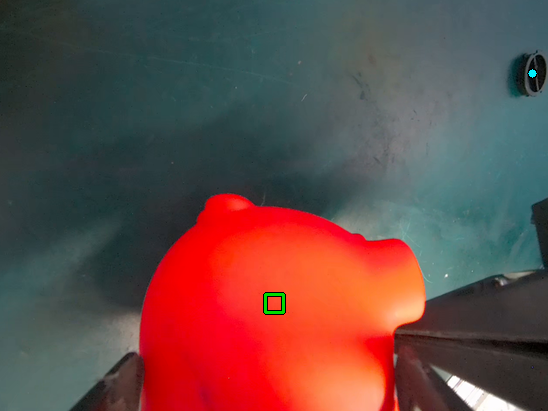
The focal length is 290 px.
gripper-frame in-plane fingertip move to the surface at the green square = 0.2 cm to the right, 1.4 cm up
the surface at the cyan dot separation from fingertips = 30.3 cm
